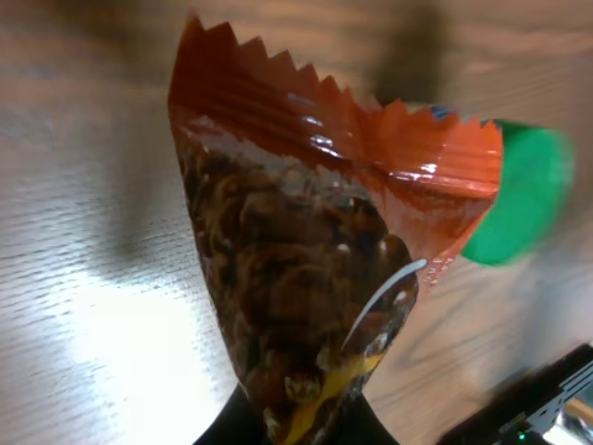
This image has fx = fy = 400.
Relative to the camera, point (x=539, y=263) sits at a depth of 40 cm.
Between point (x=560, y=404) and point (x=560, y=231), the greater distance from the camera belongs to point (x=560, y=404).
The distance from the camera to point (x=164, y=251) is 19 cm.
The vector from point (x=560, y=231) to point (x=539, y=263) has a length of 4 cm.
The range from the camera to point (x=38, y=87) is 14 cm.
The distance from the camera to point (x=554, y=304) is 46 cm.
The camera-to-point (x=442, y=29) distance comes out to 23 cm.
